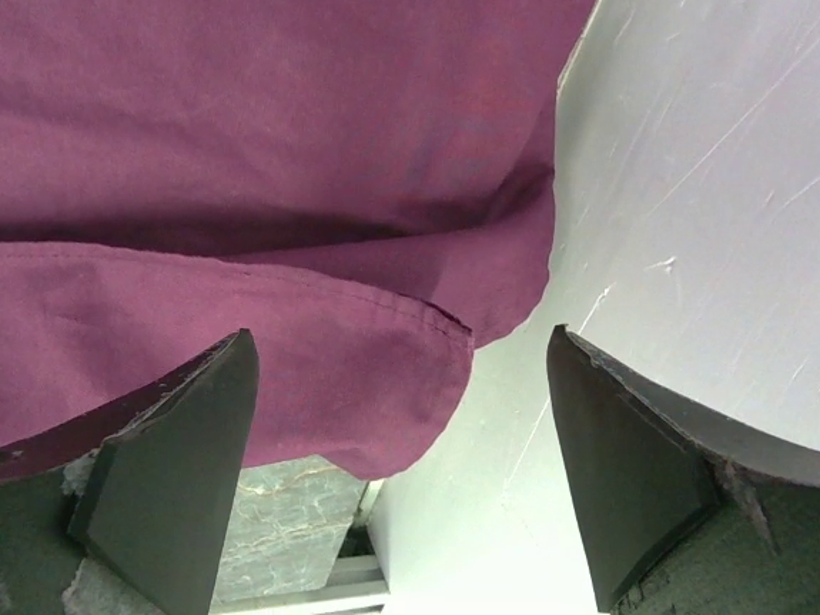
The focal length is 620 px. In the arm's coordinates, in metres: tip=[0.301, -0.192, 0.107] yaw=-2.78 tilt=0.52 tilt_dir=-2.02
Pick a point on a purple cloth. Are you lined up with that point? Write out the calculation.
Purple cloth: pixel (168, 136)
Where the gripper would land: (306, 199)
Offset right in the image ≈ -0.042 m
Offset up in the image ≈ 0.029 m
Image right, in the arm's axes = (cos(yaw), sin(yaw)) = (cos(-2.78), sin(-2.78)) = (-0.935, -0.354)
Image up, in the arm's axes = (-sin(yaw), cos(yaw)) = (0.354, -0.935)
Move = offset right · image right + offset up · image up = -0.042 · (-0.935, -0.354) + 0.029 · (0.354, -0.935) = (0.050, -0.012) m
New position = tip + move = (0.301, -0.192) + (0.050, -0.012) = (0.351, -0.204) m
Length of the move = √(0.050² + (-0.012)²) = 0.051 m
Lined up (within 0.02 m)? 0.051 ≥ 0.02, so no
